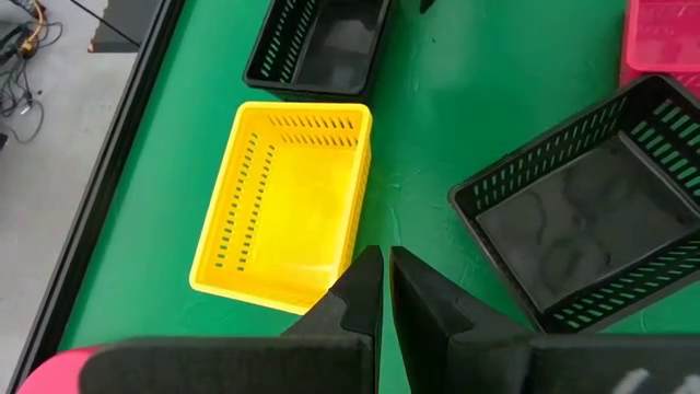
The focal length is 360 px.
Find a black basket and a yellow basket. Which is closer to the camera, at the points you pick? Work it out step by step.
Black basket: pixel (580, 211), depth ≈ 25.9 cm
Yellow basket: pixel (273, 257), depth ≈ 31.0 cm
Depths: 25.9 < 31.0
Closer: black basket
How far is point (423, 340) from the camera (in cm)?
6.8
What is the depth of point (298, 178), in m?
0.326
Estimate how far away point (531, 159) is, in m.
0.243
